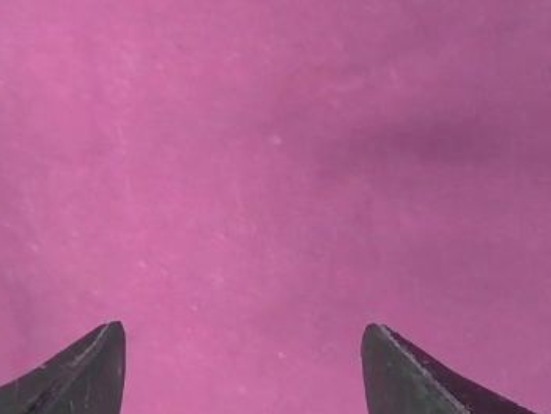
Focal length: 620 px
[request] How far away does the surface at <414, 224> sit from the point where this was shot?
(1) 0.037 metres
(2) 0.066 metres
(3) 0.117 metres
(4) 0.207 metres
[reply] 4
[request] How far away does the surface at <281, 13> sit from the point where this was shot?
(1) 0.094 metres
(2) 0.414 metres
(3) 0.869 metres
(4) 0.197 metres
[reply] 4
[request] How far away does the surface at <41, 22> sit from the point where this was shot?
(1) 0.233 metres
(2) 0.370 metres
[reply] 1
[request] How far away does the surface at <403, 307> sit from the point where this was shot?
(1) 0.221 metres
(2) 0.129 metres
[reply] 1
